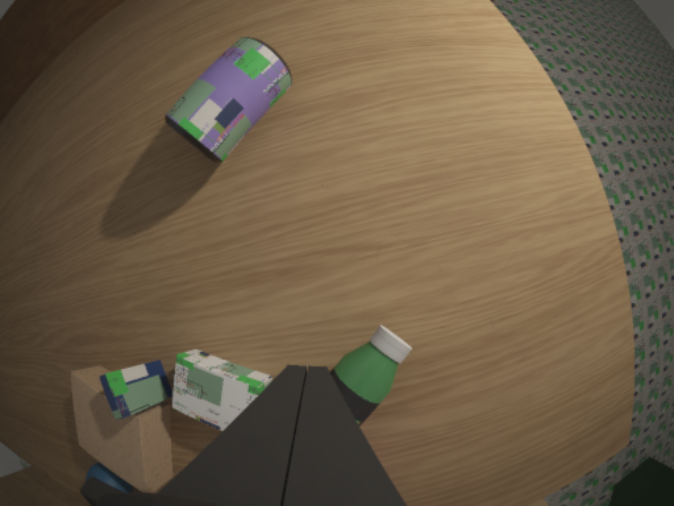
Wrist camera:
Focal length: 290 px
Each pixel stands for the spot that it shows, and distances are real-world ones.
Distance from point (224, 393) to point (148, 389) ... 87 mm
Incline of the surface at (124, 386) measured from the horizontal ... 90°
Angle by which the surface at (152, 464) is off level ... 90°
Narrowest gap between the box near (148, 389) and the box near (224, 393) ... 21 mm
